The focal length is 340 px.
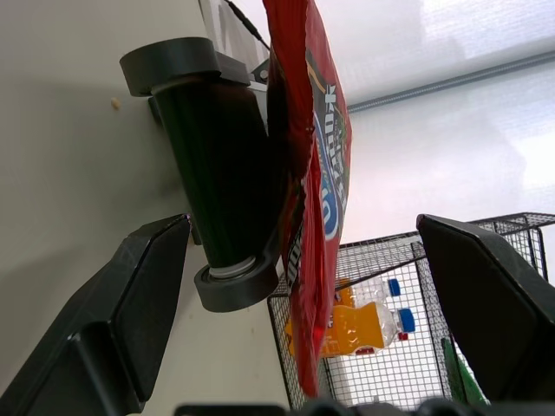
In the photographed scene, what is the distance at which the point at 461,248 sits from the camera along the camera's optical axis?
3.31 inches

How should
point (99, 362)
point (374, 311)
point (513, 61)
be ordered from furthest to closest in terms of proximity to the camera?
1. point (513, 61)
2. point (374, 311)
3. point (99, 362)

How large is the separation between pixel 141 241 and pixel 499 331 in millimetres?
80

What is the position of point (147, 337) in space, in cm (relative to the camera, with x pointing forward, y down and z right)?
(7.2, 2.7, -2.8)

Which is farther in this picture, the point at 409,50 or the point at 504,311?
the point at 409,50

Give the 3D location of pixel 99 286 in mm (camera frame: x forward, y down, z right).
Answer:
(67, 15, -35)

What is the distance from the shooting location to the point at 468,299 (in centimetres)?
7.9

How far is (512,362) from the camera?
2.61 inches

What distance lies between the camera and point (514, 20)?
723mm

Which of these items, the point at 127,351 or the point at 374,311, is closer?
the point at 127,351

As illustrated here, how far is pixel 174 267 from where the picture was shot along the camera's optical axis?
0.094 meters

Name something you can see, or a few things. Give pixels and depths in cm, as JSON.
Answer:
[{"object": "bag", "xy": [314, 190], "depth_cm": 9.9}]

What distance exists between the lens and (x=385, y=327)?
16.33 inches

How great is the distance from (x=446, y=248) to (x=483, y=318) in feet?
0.074

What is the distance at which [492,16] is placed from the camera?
2.384ft

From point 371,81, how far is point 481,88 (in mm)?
250

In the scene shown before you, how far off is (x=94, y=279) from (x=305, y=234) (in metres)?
0.055

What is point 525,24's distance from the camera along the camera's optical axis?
72.3cm
